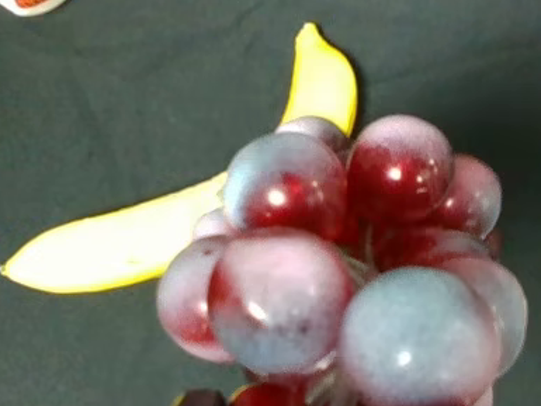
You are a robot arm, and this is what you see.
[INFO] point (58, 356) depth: 0.39 metres
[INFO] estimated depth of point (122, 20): 0.42 metres
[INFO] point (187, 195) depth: 0.38 metres
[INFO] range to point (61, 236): 0.38 metres
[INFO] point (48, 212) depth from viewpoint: 0.40 metres
